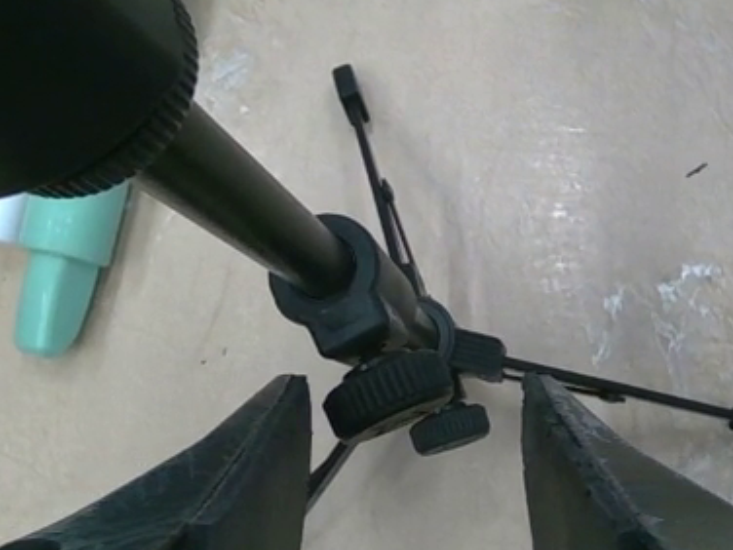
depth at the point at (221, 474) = 103 mm
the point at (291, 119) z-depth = 323 mm
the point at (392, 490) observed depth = 285 mm
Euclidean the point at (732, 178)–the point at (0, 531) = 288 mm
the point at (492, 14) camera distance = 314 mm
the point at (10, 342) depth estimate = 328 mm
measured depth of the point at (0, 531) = 313 mm
